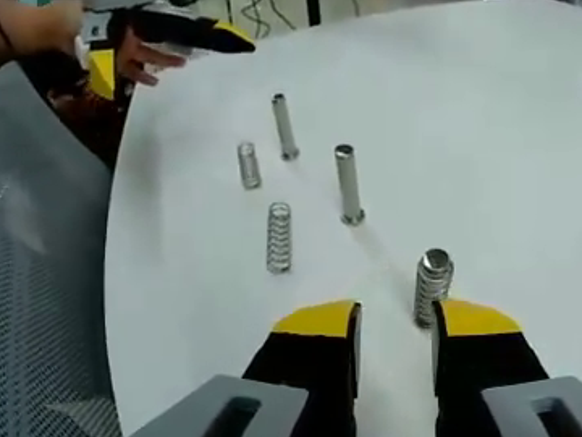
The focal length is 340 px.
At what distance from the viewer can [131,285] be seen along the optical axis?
23.3 centimetres

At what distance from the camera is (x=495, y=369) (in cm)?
6.5

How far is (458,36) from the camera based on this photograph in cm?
48.0

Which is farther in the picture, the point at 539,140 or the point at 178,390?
the point at 539,140

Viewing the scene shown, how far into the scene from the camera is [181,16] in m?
0.282

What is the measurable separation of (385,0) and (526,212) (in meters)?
4.873

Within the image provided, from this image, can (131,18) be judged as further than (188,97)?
No

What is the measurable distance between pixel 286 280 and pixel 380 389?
8.7 cm

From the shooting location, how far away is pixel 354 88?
383mm

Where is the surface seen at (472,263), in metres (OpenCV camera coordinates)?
(0.106, 0.030, 0.184)

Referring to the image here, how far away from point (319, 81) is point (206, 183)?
21.4cm

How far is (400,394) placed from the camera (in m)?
0.145

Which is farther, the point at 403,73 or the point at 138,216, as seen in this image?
the point at 403,73

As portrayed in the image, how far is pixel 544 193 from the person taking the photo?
20.3 cm

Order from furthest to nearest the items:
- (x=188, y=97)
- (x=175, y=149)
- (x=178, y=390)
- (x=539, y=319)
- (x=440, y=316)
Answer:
(x=188, y=97) → (x=175, y=149) → (x=178, y=390) → (x=539, y=319) → (x=440, y=316)

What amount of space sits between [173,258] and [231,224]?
5.2 cm

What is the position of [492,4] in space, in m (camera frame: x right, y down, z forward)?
(0.507, -0.560, 0.652)

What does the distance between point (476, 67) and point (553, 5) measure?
2.319 ft

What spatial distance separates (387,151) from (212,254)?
0.548 feet

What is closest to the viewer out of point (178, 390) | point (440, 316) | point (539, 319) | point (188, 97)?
point (440, 316)

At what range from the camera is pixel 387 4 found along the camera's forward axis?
3815 mm

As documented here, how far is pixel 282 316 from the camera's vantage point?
0.193 meters

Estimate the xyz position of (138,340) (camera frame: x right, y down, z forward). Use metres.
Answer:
(-0.103, 0.081, 0.198)
